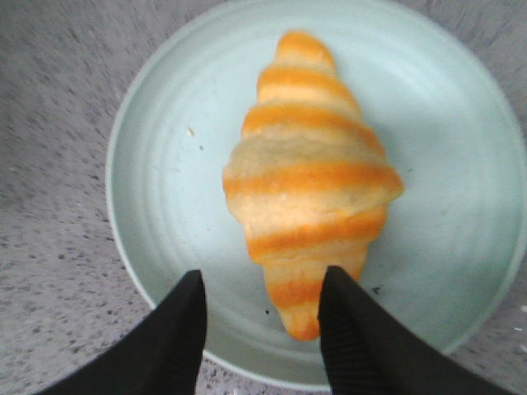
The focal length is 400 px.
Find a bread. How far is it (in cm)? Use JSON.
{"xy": [311, 183], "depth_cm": 17.9}
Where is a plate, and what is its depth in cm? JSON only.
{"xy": [445, 258], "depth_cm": 21.7}
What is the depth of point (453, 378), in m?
0.064
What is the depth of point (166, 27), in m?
0.260
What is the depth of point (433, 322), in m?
0.210
